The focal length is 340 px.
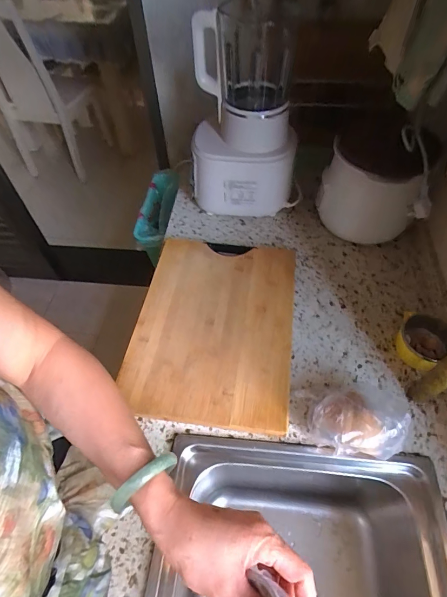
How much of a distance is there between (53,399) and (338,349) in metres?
0.49

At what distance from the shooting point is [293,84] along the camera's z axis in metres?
0.83

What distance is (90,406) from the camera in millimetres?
326

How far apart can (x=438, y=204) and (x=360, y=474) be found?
570 millimetres

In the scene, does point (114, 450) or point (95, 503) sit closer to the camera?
point (114, 450)

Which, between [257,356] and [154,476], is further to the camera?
[257,356]

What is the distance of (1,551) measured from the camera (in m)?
0.21

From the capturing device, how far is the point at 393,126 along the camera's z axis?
78.7 cm

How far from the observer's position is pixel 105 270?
1.80m

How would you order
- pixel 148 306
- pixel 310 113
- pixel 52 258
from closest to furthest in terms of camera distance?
pixel 148 306, pixel 310 113, pixel 52 258

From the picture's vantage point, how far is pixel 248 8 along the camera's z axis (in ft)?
2.24

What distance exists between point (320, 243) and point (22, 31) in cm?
177.3

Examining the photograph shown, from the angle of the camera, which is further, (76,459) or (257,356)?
(257,356)

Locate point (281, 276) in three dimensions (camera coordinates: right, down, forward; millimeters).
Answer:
(121, -45, 707)

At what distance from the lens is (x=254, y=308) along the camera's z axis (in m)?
0.68

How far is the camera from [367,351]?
25.13 inches

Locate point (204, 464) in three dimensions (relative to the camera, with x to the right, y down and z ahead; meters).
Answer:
(-0.030, 0.257, 0.526)

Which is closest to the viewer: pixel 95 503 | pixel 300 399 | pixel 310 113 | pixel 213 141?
pixel 95 503

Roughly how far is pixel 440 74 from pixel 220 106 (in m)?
0.39

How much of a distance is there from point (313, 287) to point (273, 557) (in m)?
0.54

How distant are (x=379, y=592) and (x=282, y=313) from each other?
0.49m

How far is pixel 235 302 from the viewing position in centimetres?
68.7

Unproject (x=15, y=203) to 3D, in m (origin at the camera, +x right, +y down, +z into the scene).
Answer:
(-0.828, -0.376, 1.396)
